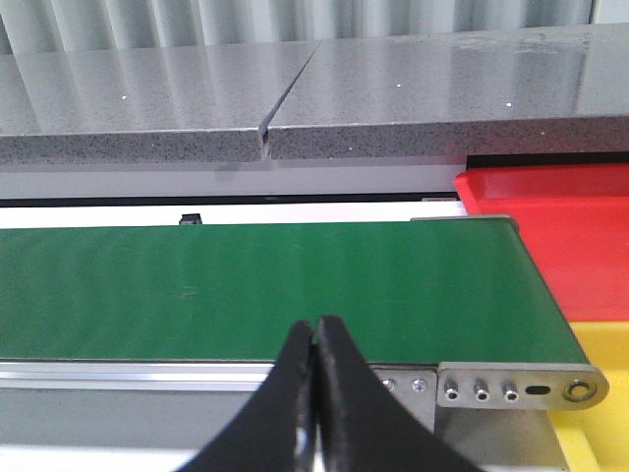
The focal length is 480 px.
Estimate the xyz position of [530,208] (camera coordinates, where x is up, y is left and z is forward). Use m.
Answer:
(0.017, -0.233, 0.519)

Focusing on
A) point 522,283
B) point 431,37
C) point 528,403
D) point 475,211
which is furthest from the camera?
point 431,37

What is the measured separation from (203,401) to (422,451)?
23.2cm

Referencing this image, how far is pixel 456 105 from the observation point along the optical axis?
545 mm

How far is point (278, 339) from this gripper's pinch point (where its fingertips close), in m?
0.157

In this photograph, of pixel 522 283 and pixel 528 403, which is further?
pixel 522 283

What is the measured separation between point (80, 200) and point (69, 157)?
0.067 meters

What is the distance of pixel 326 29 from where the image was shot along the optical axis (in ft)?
3.536

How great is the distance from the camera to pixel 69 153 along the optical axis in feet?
1.845

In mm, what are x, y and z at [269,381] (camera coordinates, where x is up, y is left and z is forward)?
(-27, 7, 85)

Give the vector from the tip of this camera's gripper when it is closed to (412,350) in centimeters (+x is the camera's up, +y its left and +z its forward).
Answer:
(-3.4, -5.0, 13.9)

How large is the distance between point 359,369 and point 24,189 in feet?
2.111

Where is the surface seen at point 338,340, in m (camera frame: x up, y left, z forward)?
(-0.024, -0.006, 0.099)

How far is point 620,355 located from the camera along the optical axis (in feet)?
1.044

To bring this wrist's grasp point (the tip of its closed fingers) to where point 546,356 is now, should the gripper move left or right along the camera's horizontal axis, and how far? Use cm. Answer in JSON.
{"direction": "right", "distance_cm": 11.5}

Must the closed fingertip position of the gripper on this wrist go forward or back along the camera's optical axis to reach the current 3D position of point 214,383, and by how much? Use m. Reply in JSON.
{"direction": "forward", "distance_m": 0.146}

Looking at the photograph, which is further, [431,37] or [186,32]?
[186,32]

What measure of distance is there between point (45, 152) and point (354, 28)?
0.736m

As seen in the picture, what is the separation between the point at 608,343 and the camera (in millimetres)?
317

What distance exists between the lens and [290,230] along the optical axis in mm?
371

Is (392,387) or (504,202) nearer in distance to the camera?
(392,387)

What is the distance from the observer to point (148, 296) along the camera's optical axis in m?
0.311

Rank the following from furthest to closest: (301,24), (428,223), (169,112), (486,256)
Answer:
(301,24) > (169,112) > (428,223) > (486,256)

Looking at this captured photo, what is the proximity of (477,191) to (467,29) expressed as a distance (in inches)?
26.83

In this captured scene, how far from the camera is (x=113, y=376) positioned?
0.267 metres

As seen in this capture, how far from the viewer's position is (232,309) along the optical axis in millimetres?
294

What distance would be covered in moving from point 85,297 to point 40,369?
55 mm
